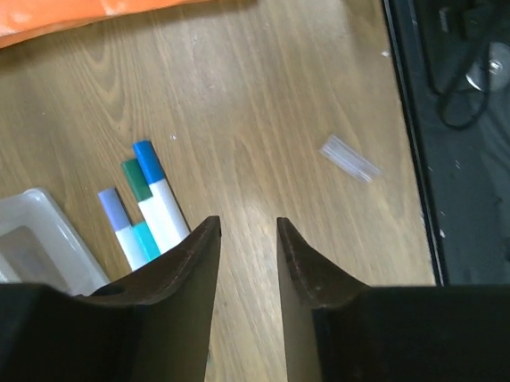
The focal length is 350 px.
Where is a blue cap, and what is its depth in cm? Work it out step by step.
Pixel: (146, 156)
Edges: (140, 141), (157, 181)
Span in pixels = sqrt((157 - 140)^2 + (181 - 141)^2) = 43 px
Actual span ≈ 2.9 cm
Distance from the camera = focal length * actual span / span in pixels = 350 * 2.9 / 43 = 23.6 cm
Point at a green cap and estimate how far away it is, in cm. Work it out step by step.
Pixel: (136, 180)
Edges: (127, 160), (145, 199)
Span in pixels = sqrt((145 - 127)^2 + (199 - 160)^2) = 43 px
Actual span ≈ 3.0 cm
Distance from the camera = focal length * actual span / span in pixels = 350 * 3.0 / 43 = 24.4 cm
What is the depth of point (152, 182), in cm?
24.4
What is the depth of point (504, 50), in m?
0.22
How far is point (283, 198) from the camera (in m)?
0.25
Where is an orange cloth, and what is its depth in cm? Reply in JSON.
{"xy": [25, 0], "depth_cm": 20.4}
